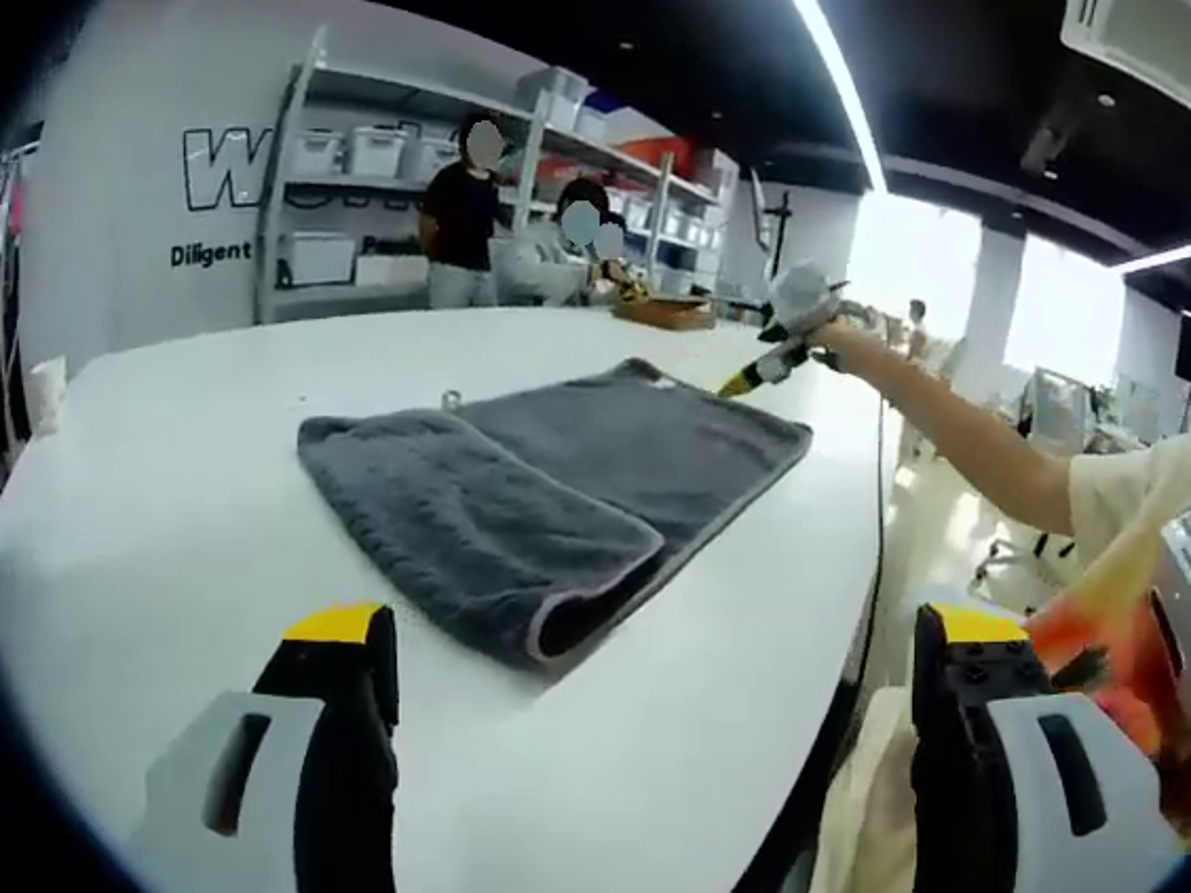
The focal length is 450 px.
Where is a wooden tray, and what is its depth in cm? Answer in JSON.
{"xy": [674, 315], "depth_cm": 142.1}
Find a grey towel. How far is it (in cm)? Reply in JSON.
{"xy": [528, 516], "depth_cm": 29.8}
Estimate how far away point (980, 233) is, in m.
4.134
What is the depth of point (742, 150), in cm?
489.0
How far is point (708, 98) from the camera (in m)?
3.572
